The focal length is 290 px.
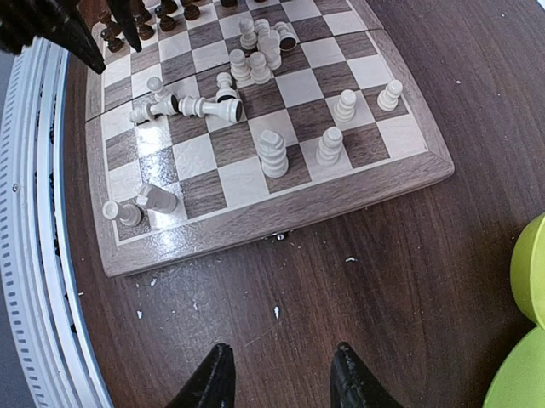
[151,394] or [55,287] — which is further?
[55,287]

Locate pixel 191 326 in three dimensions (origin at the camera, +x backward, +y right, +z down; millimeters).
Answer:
(-210, -69, 100)

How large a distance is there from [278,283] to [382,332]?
92 mm

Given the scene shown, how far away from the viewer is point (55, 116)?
0.26 meters

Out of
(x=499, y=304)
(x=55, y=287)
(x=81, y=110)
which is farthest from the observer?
(x=81, y=110)

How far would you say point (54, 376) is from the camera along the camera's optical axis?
0.20m

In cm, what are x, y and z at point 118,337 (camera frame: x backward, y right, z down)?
(-21.2, -14.1, 12.0)

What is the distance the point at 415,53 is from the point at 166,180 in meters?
0.26

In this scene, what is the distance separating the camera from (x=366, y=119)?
0.20m

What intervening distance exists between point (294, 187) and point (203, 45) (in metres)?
0.15

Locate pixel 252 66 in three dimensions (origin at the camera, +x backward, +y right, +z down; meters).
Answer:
(-0.197, -0.018, -0.100)

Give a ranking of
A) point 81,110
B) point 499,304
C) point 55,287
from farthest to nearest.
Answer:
1. point 81,110
2. point 55,287
3. point 499,304

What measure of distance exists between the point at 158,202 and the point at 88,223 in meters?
0.11

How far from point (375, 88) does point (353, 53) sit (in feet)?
0.12

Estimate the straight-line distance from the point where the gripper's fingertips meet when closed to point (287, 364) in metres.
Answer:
0.13

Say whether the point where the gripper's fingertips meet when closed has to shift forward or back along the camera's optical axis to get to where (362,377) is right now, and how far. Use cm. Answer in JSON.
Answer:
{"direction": "back", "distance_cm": 2.5}

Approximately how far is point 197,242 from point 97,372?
0.18 metres

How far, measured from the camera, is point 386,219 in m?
0.22

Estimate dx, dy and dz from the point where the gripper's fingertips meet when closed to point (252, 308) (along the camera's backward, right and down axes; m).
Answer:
(-0.118, -0.020, 0.026)

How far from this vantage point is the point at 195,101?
200 mm

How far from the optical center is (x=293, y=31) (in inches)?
8.76

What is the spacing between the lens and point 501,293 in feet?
0.64

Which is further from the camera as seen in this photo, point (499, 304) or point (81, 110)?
point (81, 110)

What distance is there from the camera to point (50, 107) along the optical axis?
0.26 metres

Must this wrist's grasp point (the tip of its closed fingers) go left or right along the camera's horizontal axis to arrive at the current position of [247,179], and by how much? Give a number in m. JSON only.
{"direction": "left", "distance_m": 0.022}

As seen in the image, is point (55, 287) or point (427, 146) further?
point (55, 287)

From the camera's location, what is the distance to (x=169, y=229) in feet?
0.66
